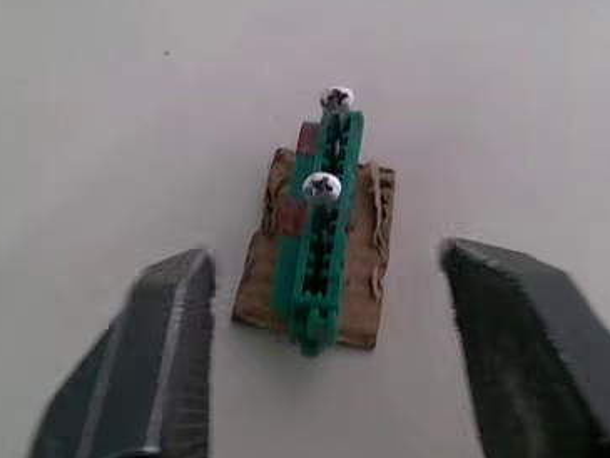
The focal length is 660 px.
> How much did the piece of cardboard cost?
I can't tell its price from the photo.
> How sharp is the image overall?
Soft and slightly blurry
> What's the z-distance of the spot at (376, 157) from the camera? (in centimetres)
15.5 cm
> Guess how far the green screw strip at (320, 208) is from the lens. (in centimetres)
12.7 cm
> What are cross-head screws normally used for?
They are normally used to fasten parts together.
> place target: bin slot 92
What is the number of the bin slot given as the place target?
The place target is bin slot 92.
